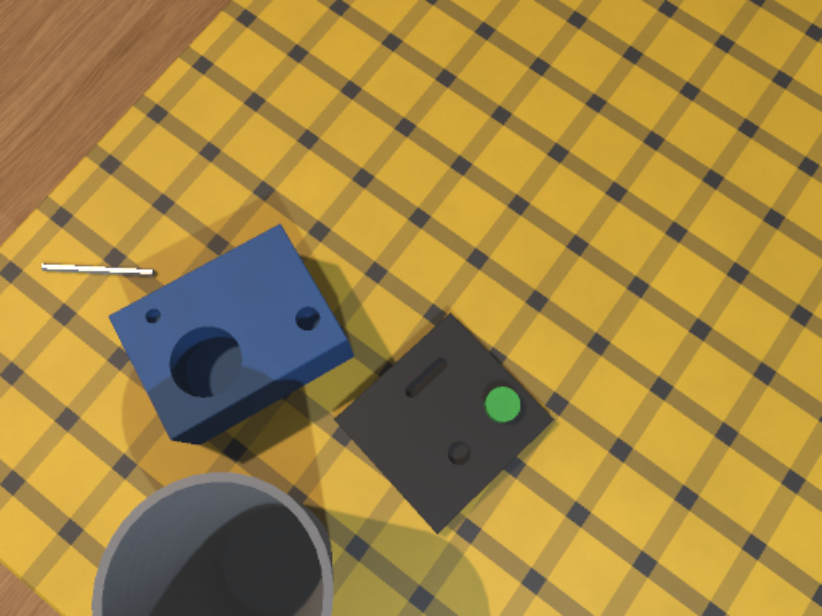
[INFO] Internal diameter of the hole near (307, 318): 1.1 cm
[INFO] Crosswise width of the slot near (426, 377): 0.6 cm
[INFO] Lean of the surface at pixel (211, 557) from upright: 6 degrees
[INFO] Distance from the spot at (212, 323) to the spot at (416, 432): 10.5 cm
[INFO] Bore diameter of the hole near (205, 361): 3.1 cm
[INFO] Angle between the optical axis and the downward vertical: 14 degrees
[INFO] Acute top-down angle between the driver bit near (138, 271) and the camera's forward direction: 89 degrees
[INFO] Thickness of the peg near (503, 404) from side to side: 1.6 cm
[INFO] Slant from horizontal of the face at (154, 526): 84 degrees
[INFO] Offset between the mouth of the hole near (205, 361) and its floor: 2.3 cm
